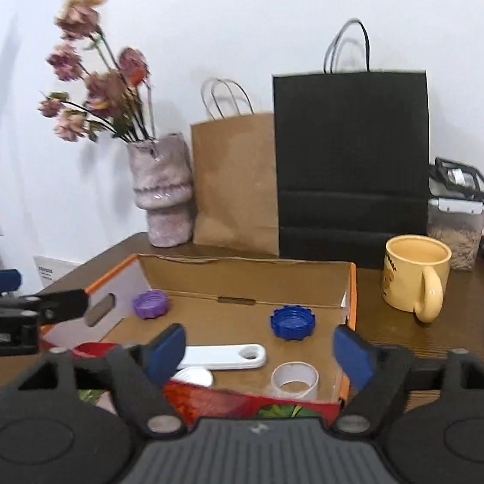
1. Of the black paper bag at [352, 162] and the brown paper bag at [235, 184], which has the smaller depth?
The black paper bag.
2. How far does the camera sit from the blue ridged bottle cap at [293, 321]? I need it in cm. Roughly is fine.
Around 37 centimeters.
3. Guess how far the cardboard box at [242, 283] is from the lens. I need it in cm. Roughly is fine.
Around 44 centimeters.
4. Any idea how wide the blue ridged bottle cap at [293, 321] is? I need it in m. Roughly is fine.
Around 0.05 meters.
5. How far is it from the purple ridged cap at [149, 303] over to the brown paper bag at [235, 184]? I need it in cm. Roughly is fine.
Around 29 centimeters.
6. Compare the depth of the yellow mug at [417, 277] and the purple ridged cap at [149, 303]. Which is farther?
The purple ridged cap.
